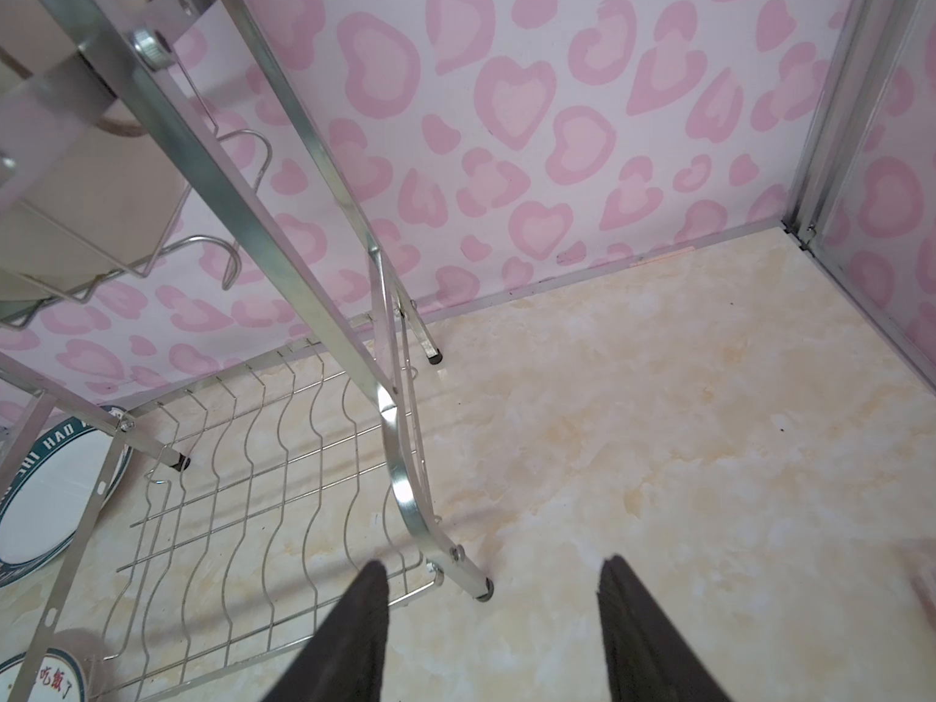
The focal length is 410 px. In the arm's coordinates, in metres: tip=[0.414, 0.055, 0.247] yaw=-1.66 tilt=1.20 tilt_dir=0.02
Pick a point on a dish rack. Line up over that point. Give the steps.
Dish rack: pixel (267, 447)
Spot straight below the gripper: (582, 676)
Error right in the picture ~ -0.312 m
Error up in the picture ~ 0.197 m
Picture right, in the arm's axes = (cos(yaw), sin(yaw)) = (cos(-1.66), sin(-1.66)) = (-0.089, -0.996)
Picture up, in the arm's axes = (-sin(yaw), cos(yaw)) = (0.996, -0.089)
Move = error right * picture right + error up * picture up = -0.312 * (-0.089, -0.996) + 0.197 * (0.996, -0.089) = (0.224, 0.293) m
Goal = tip + move = (0.414, 0.055) + (0.224, 0.293) = (0.638, 0.348) m
Length of the move = sqrt(0.224**2 + 0.293**2) = 0.369 m
Already lined up (within 0.02 m)? 0.369 >= 0.02, so no
